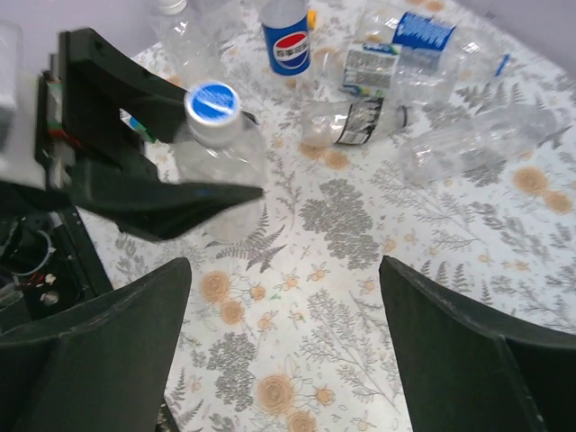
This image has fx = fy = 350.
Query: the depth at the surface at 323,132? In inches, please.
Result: Roughly 18.7 inches
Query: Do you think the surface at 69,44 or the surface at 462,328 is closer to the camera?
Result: The surface at 462,328
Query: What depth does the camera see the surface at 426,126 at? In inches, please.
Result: Roughly 19.9 inches
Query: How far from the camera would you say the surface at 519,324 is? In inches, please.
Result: Roughly 3.1 inches
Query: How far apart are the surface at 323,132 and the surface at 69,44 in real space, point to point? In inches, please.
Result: Roughly 13.0 inches
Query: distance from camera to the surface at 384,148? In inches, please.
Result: Roughly 19.6 inches
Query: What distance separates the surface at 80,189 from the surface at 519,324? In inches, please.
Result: Roughly 7.0 inches
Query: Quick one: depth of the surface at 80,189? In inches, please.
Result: Roughly 6.5 inches
